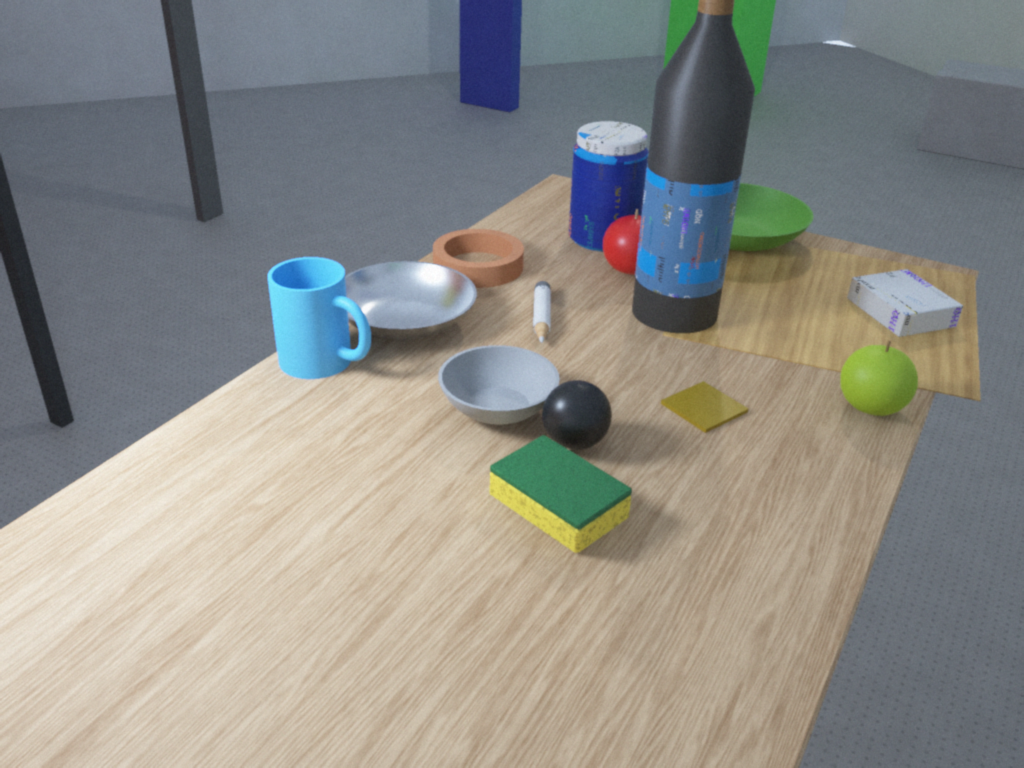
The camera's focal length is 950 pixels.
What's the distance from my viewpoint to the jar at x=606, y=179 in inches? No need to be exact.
41
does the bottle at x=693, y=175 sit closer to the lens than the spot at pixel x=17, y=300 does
Yes
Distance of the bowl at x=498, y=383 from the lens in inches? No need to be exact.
33
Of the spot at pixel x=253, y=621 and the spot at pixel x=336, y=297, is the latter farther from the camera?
Yes
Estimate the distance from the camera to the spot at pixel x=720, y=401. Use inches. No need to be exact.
33
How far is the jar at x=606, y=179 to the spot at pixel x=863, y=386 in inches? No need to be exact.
15
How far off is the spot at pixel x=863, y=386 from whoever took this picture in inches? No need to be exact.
32
